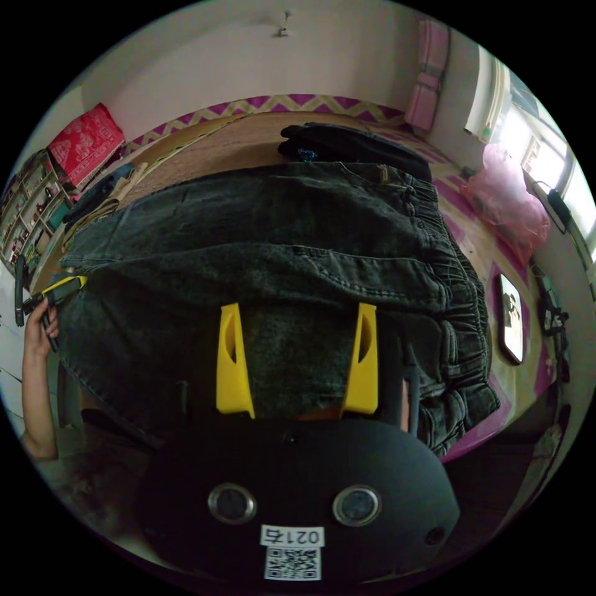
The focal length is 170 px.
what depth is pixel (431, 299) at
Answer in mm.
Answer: Depth: 188 mm.
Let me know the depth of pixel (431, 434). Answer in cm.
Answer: 12.4 cm, roughly.
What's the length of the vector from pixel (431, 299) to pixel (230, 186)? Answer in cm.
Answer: Straight line: 46.2 cm.
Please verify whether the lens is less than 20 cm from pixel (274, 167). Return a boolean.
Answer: false
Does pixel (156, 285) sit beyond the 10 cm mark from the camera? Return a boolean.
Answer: true
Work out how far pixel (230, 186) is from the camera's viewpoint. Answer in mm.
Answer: The depth is 350 mm.
